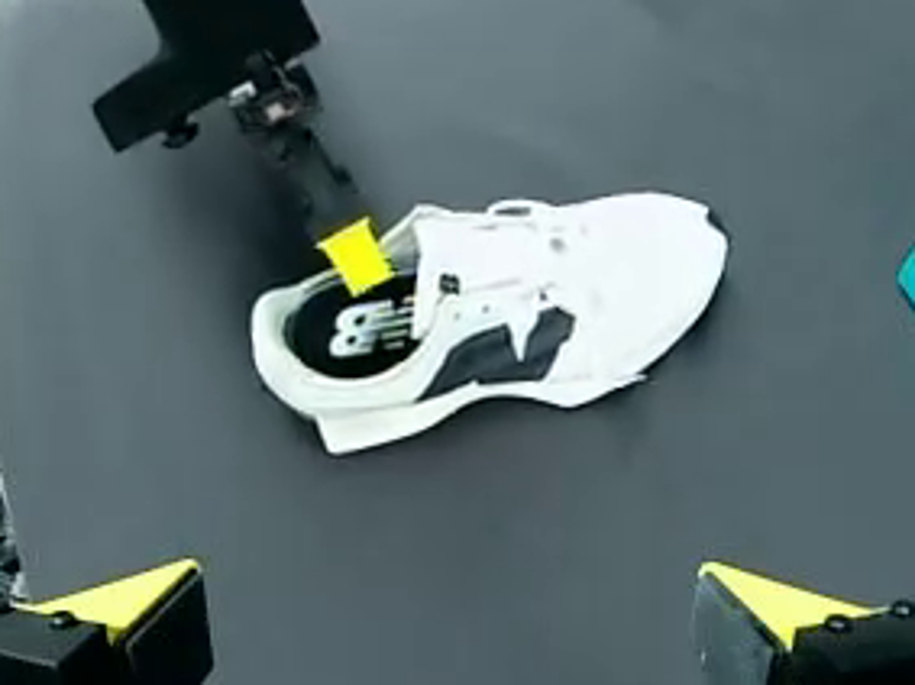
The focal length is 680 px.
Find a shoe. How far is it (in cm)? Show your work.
Pixel: (538, 302)
Edge pixels: (258, 355), (723, 261)
Size in the image = sqrt((723 - 258)**2 + (355 - 261)**2) = 474 px
Actual size ~ 28.0 cm
Depth = focal length * actual size / size in the image = 680 * 28.0 / 474 = 40.2 cm
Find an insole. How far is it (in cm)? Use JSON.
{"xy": [344, 334], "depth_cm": 39.0}
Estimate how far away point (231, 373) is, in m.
0.470
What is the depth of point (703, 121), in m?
0.476
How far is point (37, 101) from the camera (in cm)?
65.0
